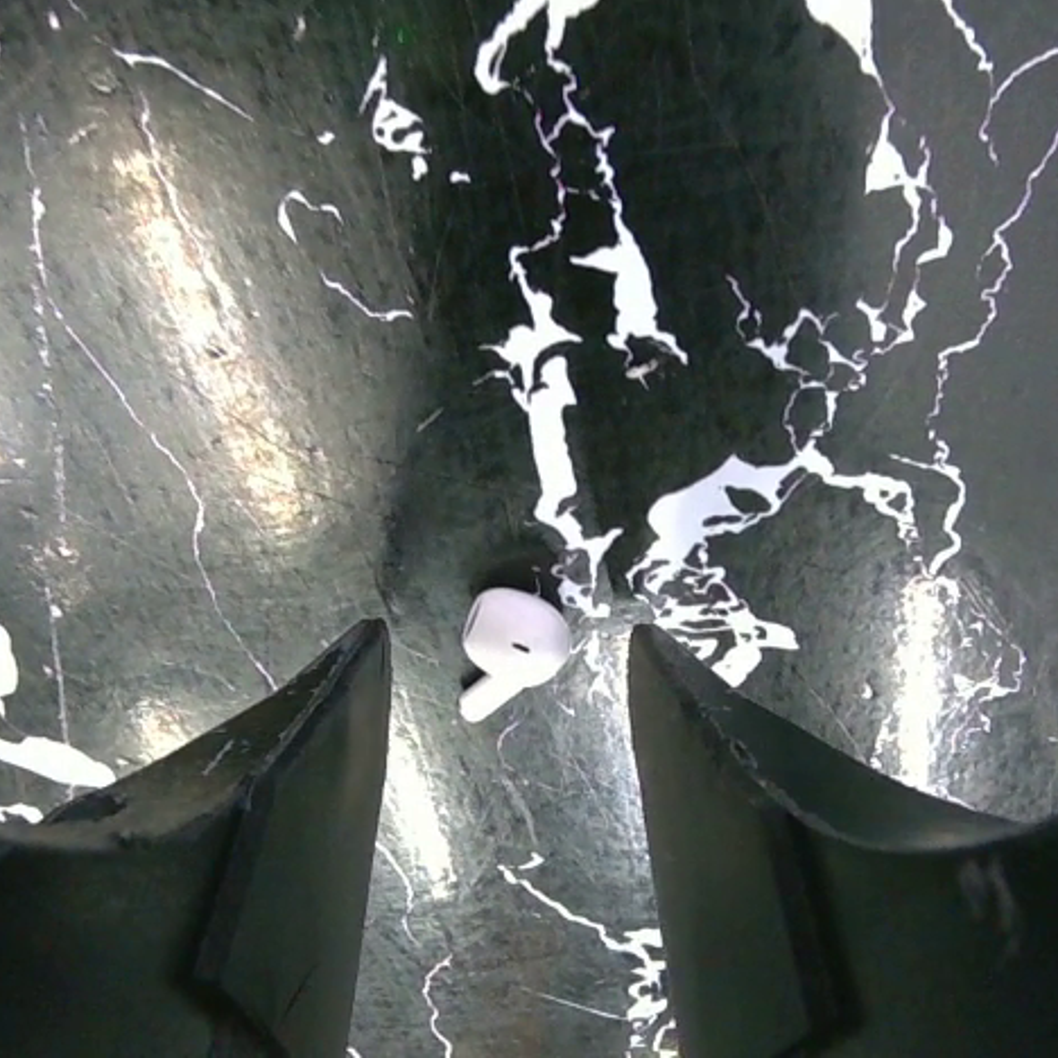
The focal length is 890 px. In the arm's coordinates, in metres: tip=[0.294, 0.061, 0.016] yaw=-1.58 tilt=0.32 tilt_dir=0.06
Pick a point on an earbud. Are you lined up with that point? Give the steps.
Earbud: pixel (516, 634)
Going straight down, the gripper lands at: (502, 640)
Offset right in the picture: about 0.002 m
Offset up in the picture: about 0.003 m
Picture right, in the arm's axes = (cos(yaw), sin(yaw)) = (cos(-1.58), sin(-1.58)) = (-0.009, -1.000)
Picture up, in the arm's axes = (-sin(yaw), cos(yaw)) = (1.000, -0.009)
Move = offset right * picture right + offset up * picture up = 0.002 * (-0.009, -1.000) + 0.003 * (1.000, -0.009) = (0.003, -0.002) m
New position = tip + move = (0.294, 0.061) + (0.003, -0.002) = (0.297, 0.059) m
Length of the move = sqrt(0.003^2 + (-0.002)^2) = 0.004 m
Lined up (within 0.02 m)? 0.004 < 0.02, so yes
